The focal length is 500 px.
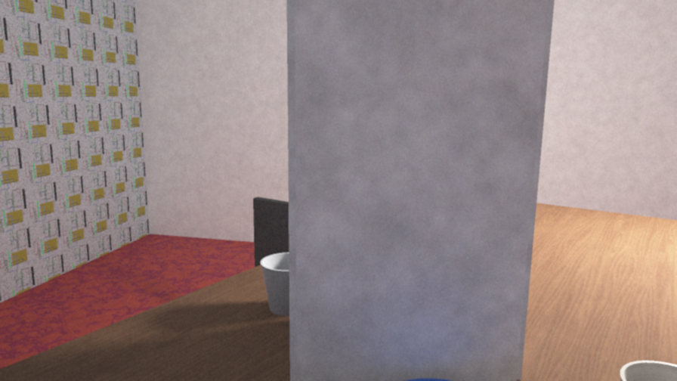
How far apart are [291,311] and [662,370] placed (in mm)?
375

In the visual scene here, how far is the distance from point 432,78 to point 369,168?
11.3 cm

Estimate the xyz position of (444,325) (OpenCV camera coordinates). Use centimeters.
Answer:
(12.1, 15.4, 57.5)

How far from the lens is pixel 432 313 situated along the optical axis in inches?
22.49

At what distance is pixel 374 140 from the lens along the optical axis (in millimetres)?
528

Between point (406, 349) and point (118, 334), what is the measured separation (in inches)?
15.87

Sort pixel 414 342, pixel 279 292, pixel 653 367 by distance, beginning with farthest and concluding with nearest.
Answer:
pixel 279 292 → pixel 414 342 → pixel 653 367

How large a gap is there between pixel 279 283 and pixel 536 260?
1.865 ft

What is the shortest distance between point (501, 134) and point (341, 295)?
0.24 meters

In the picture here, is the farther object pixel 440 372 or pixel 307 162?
pixel 440 372

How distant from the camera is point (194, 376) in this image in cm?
60.1

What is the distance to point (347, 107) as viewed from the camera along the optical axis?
1.704 feet

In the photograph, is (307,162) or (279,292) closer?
(307,162)

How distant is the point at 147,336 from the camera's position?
0.69 meters

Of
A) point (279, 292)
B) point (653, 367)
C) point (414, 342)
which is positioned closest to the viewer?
point (653, 367)

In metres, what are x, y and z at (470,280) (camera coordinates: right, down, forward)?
(0.148, 0.101, 0.567)

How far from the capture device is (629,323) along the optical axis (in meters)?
0.75

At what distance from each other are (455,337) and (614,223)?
966mm

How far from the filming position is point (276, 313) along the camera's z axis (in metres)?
0.77

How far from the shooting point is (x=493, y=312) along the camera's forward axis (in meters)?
0.58

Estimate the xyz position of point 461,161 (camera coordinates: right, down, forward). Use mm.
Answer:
(131, -31, 540)

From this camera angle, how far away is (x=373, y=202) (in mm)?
541
